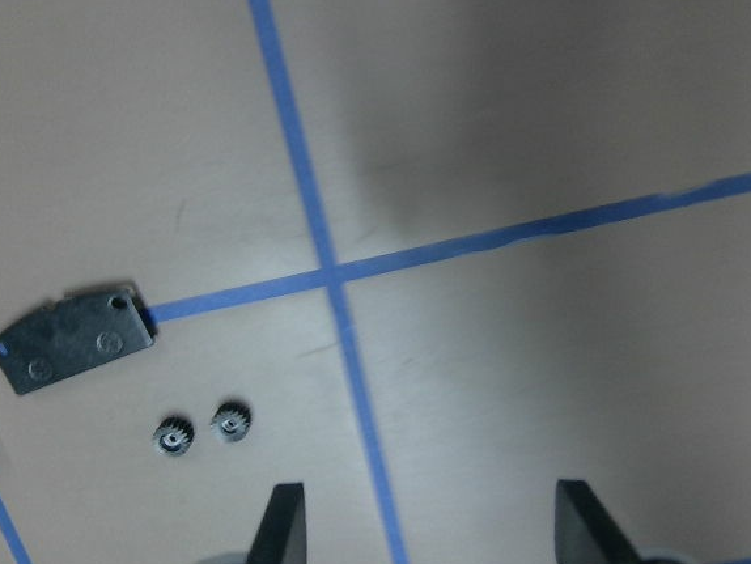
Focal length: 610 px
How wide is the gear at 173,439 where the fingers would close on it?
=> approximately 2.2 cm
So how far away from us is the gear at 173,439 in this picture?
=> approximately 35.9 cm
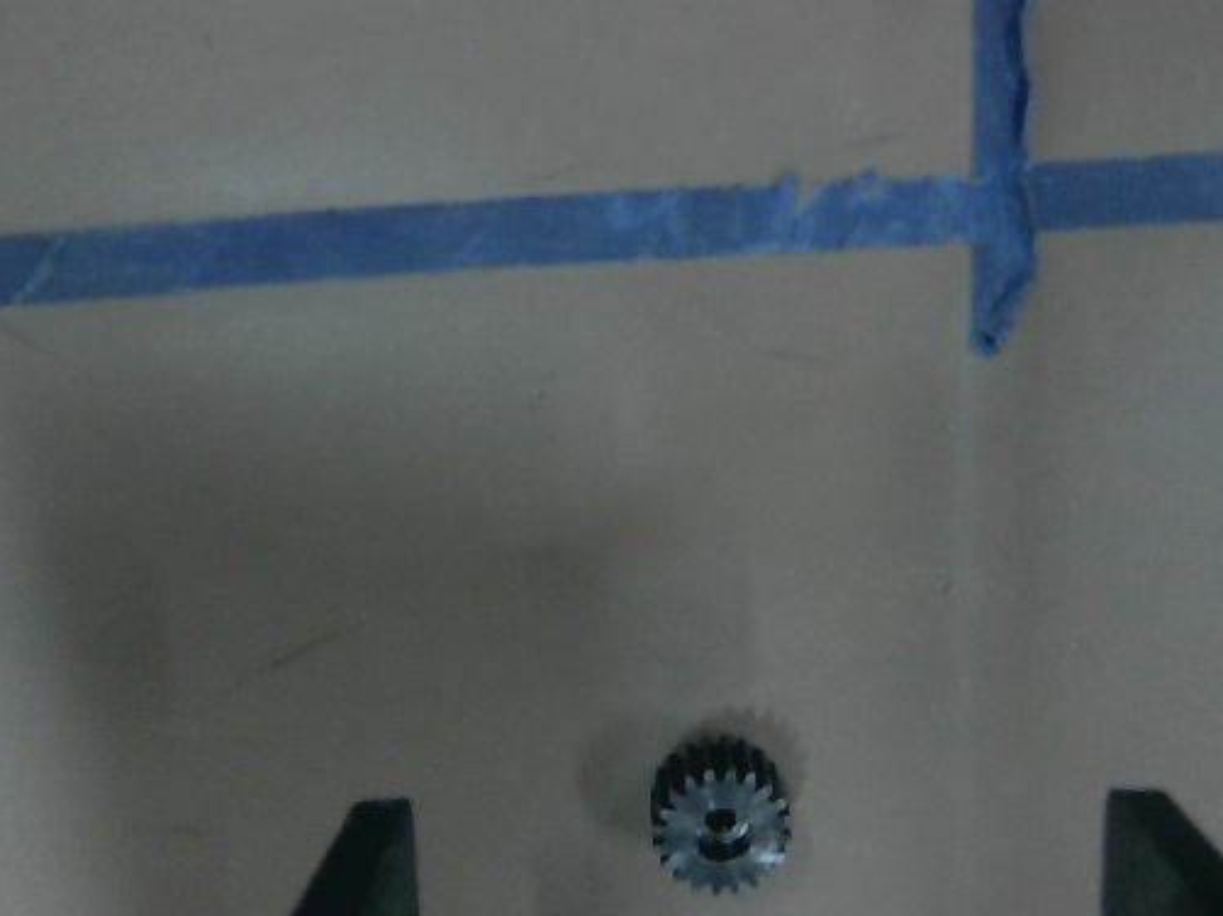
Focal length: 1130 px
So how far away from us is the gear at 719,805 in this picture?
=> approximately 17.6 cm
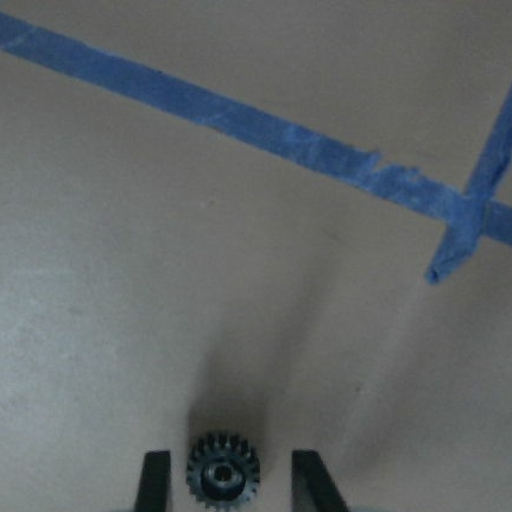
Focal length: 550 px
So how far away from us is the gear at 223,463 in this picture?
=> approximately 16.0 cm
